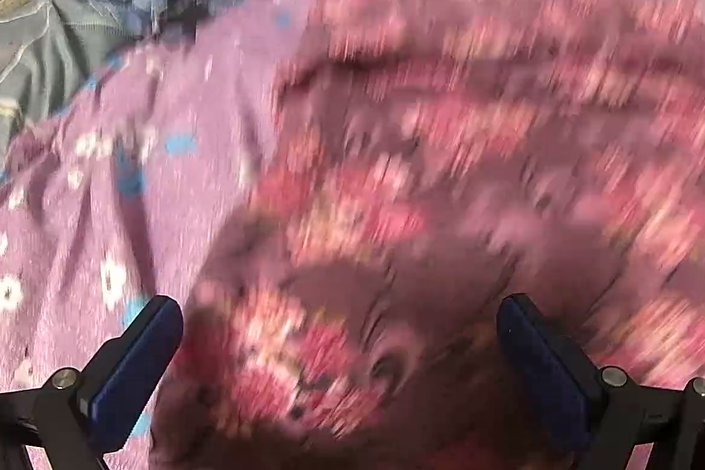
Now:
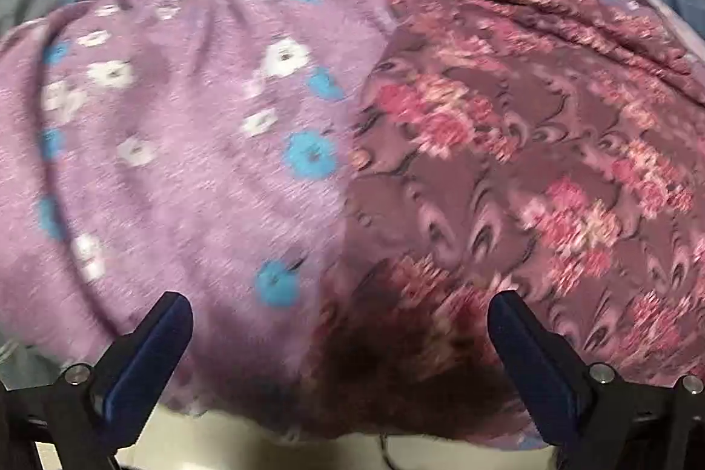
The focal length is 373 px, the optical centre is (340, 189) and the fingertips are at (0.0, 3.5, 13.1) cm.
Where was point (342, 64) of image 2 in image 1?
[178, 271]
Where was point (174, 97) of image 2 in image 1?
[42, 325]
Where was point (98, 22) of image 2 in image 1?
[6, 219]
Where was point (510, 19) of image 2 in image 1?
[461, 94]
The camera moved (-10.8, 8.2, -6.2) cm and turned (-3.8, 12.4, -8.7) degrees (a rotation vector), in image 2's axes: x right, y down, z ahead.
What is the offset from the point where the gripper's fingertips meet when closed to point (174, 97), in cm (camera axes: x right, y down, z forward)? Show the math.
In image 1: (42, 325)
Lens distortion: too large to triangulate
Depth ≈ 17.5 cm
Right of the camera ≈ -8.5 cm
Down from the camera ≈ -4.7 cm
From the fingertips = (right, down, depth) - fingertips = (-8.5, -4.7, 17.5) - (0.0, 3.5, 13.1) = (-8.5, -8.2, 4.4) cm
Between the fingers? no
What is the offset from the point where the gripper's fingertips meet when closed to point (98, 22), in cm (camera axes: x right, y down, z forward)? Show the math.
In image 1: (6, 219)
Lens distortion: too large to triangulate
Depth ≈ 19.0 cm
Right of the camera ≈ -15.9 cm
Down from the camera ≈ -11.0 cm
From the fingertips = (right, down, depth) - fingertips = (-15.9, -11.0, 19.0) - (0.0, 3.5, 13.1) = (-15.9, -14.5, 5.9) cm
Between the fingers? no
